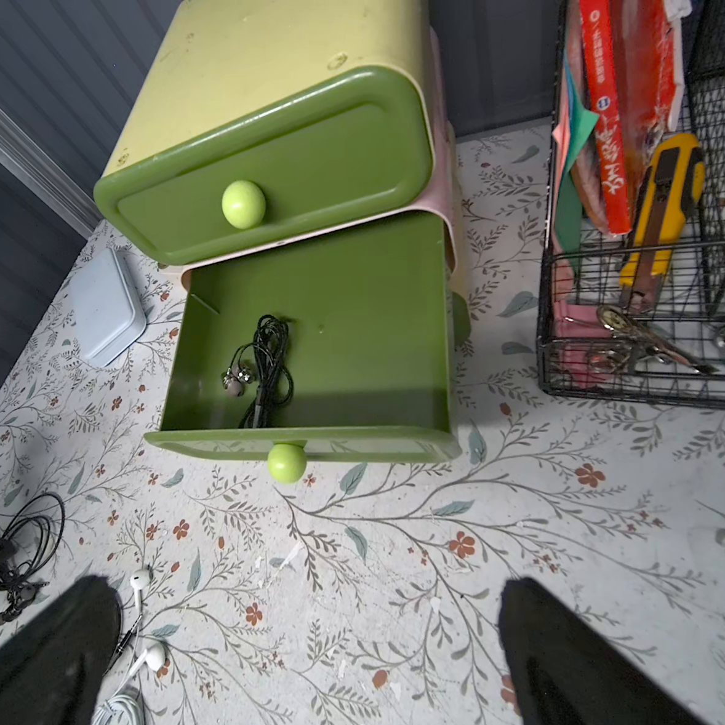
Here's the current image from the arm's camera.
Prompt: you need to point at the top drawer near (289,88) - up or down in your camera picture?
Response: up

Prompt: Where does the pale green knob near (244,204) sit, left or right, with respect to the gripper?
Response: left

Prompt: The pale green knob near (244,204): still ahead of the fingertips after they advance 30 centimetres in the direction they face?
Response: no

Prompt: Looking at the image, is the top drawer situated on the gripper's left or right?
Response: left

Prompt: The pale green knob near (244,204): does the gripper go up or down in its camera picture to point straight at it?
Response: up

Prompt: What is the forward (approach-axis) distance from the jaw tips to the top drawer? Answer in centimetres.
Response: 16.2 centimetres

